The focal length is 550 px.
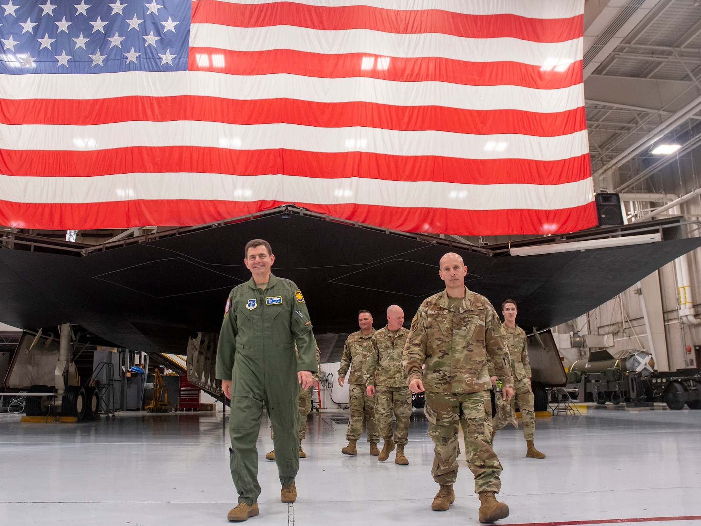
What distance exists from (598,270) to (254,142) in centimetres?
793

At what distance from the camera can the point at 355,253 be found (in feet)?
33.9

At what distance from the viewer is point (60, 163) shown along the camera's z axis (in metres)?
9.62

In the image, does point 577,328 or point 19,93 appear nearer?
point 19,93

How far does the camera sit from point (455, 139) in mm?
10541

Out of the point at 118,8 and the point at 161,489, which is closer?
the point at 161,489

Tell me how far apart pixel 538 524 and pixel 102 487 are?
3.35 m

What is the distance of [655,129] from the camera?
2002 centimetres

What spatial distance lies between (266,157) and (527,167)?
4.97m

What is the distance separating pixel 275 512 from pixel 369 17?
9937 millimetres

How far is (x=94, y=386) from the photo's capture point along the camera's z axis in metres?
16.1

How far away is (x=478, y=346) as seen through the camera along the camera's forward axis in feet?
12.2

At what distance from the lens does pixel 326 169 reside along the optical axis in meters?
10.0

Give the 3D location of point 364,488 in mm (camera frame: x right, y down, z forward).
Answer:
(107, 1759, 4255)

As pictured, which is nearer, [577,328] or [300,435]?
[300,435]

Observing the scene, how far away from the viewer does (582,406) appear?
933 inches

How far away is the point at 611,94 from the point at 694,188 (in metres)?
7.40

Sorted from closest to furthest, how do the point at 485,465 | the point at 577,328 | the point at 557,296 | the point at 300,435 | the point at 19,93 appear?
the point at 485,465 < the point at 300,435 < the point at 19,93 < the point at 557,296 < the point at 577,328

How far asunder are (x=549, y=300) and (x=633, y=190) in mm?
17128

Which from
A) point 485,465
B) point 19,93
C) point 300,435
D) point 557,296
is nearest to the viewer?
point 485,465

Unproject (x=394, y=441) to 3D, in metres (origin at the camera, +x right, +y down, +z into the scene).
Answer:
(0.49, 1.99, 6.11)

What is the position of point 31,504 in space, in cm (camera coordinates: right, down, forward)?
(-214, 162, 363)

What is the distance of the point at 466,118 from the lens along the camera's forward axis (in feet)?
35.2
